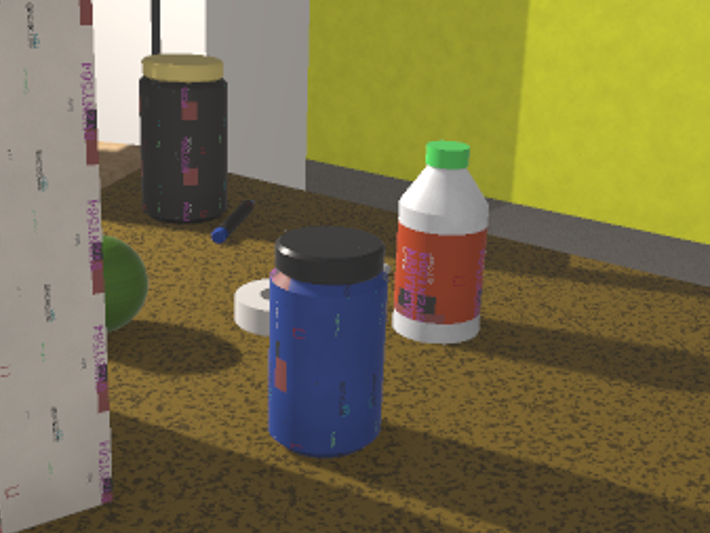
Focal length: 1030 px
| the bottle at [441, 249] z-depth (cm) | 70.1 |
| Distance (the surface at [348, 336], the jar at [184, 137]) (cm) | 43.7 |
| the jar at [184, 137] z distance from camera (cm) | 92.8 |
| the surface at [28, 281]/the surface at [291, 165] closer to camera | surface at [28, 281] |
